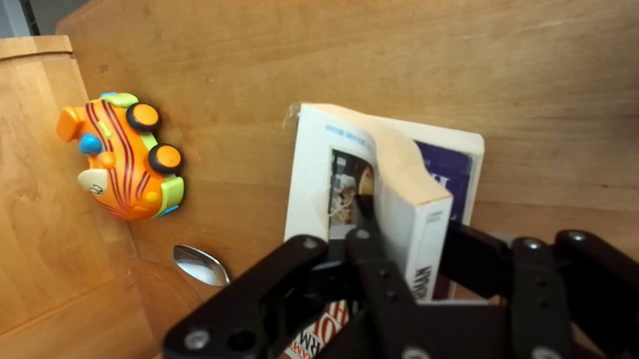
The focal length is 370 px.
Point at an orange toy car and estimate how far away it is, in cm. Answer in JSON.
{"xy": [125, 159], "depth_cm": 31.6}
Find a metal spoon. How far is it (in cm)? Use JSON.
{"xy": [200, 265], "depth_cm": 35.6}
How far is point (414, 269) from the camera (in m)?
0.12
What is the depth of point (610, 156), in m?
0.15
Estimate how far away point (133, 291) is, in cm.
46.1
